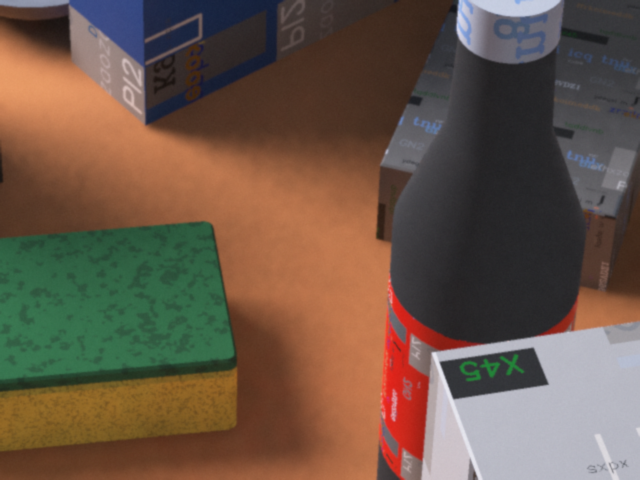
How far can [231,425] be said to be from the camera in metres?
0.936

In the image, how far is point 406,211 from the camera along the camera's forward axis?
2.652ft

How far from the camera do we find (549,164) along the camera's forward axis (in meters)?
0.788

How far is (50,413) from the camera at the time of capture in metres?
0.917

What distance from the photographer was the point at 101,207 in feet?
3.354

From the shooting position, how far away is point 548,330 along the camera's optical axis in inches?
32.17

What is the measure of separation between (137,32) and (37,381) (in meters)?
0.180

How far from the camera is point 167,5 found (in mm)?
1025

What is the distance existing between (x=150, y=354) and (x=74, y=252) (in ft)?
0.192

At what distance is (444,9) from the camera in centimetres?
111.9

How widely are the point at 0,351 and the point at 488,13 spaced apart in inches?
9.91

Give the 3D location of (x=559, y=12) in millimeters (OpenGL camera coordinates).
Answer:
(68, 65, -753)

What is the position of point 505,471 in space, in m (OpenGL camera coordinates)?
(0.050, -0.062, -0.706)

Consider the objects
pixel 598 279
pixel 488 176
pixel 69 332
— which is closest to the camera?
pixel 488 176

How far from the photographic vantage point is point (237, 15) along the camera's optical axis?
1.056m

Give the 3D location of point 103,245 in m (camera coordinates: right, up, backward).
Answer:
(-0.078, -0.002, -0.953)

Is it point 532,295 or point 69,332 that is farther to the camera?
point 69,332

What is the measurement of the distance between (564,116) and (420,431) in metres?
0.203

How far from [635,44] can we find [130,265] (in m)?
0.232

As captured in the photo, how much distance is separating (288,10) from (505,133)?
31.6cm

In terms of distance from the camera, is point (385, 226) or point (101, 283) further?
point (385, 226)

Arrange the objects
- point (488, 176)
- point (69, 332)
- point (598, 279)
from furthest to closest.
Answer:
point (598, 279)
point (69, 332)
point (488, 176)
